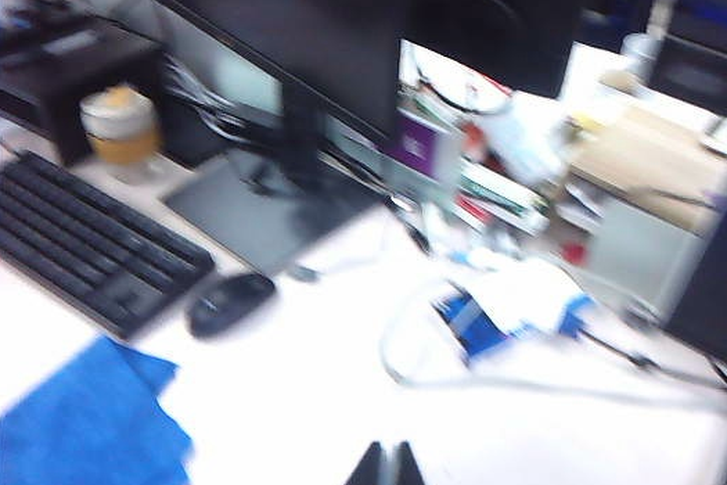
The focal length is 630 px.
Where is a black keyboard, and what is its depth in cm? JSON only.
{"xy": [99, 254], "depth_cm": 76.8}
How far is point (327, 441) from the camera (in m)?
0.649
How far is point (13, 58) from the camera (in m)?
0.913
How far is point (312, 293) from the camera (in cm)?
79.6
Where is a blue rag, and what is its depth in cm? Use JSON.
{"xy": [89, 449], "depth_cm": 59.8}
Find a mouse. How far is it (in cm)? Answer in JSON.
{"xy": [231, 300], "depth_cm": 73.9}
